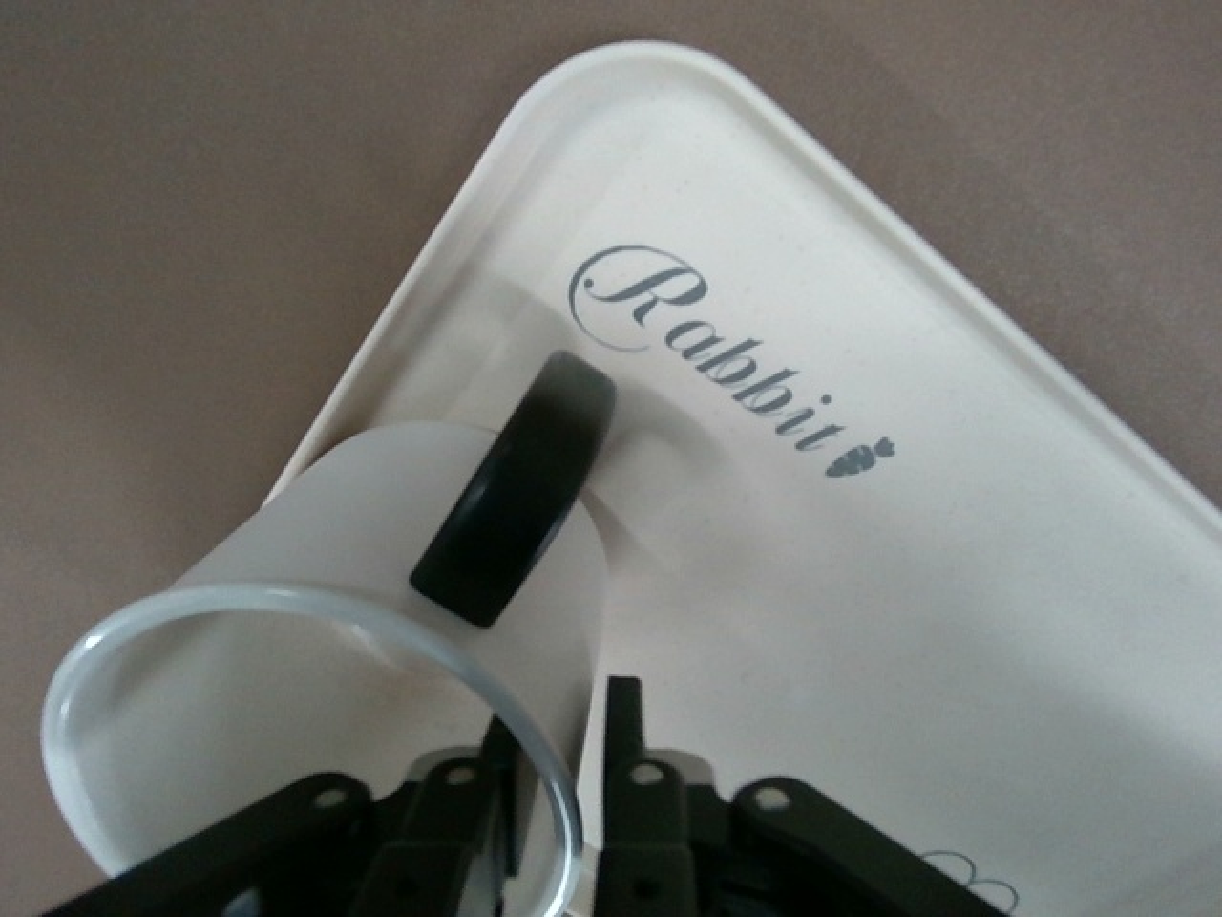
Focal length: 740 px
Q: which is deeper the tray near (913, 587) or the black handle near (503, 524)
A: tray
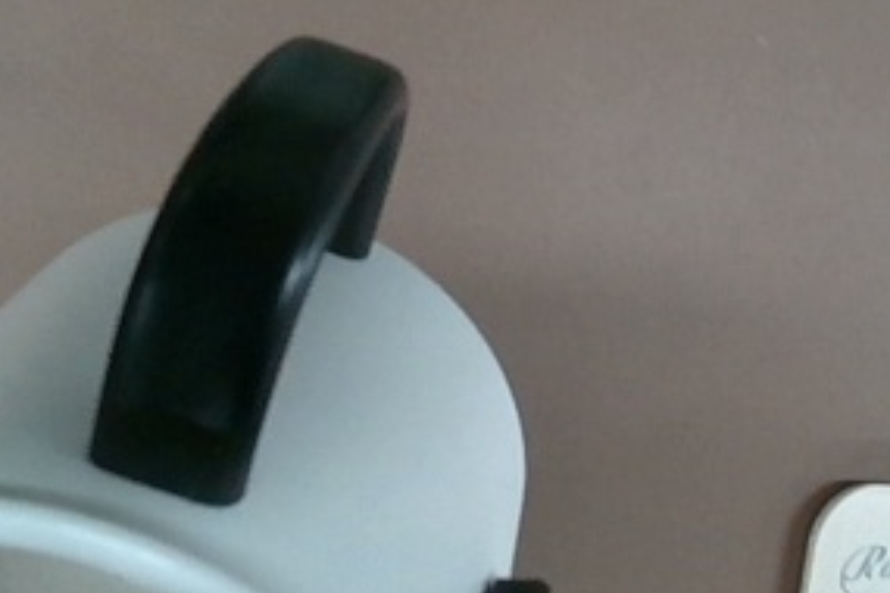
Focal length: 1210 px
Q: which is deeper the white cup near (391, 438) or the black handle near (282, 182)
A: white cup
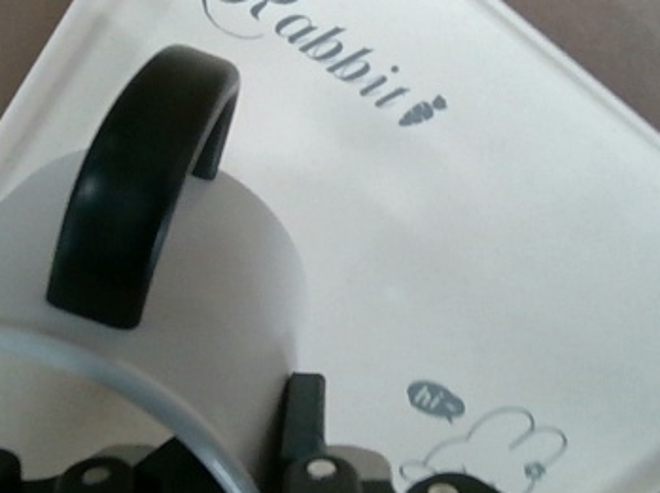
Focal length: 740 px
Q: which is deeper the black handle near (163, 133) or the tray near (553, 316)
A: tray
